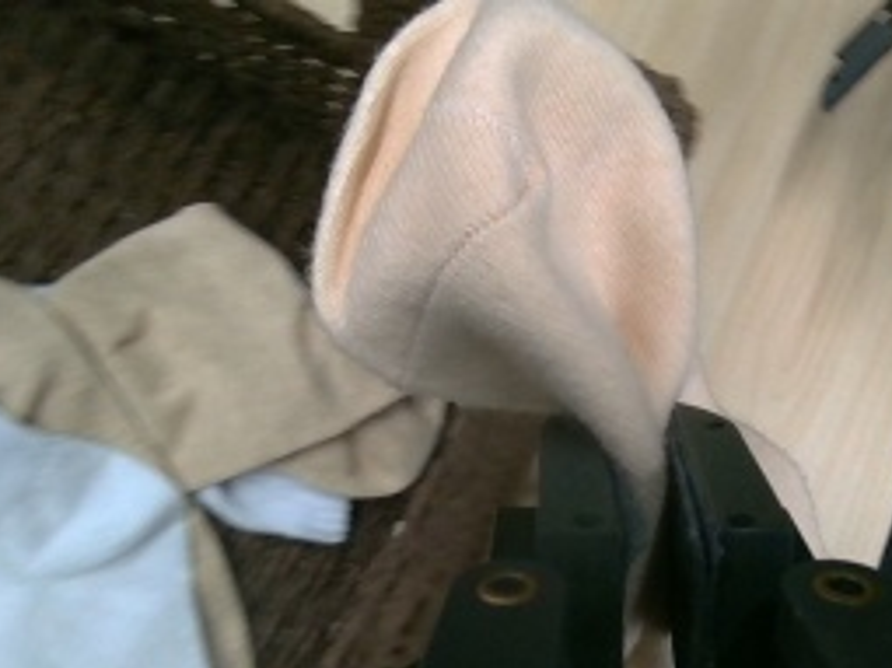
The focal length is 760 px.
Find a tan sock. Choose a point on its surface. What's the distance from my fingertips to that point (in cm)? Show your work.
Where the fingertips would meet: pixel (624, 470), depth ≈ 11.4 cm
Tan sock: pixel (169, 368), depth ≈ 24.0 cm
Ahead = object depth − fingertip depth = 24.0 − 11.4 = 12.6 cm
Right of the fingertips ≈ -13.3 cm
Down from the fingertips ≈ -2.4 cm
Straight-line distance = √(ahead² + right² + down²) = √(12.6² + (-13.3)² + (-2.4)²) = 18.5 cm
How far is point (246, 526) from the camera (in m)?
0.24
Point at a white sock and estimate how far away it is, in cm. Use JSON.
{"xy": [12, 610], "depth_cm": 21.7}
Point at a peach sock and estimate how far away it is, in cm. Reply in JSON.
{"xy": [519, 229], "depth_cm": 7.6}
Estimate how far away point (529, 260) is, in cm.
7.7
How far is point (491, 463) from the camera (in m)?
0.20
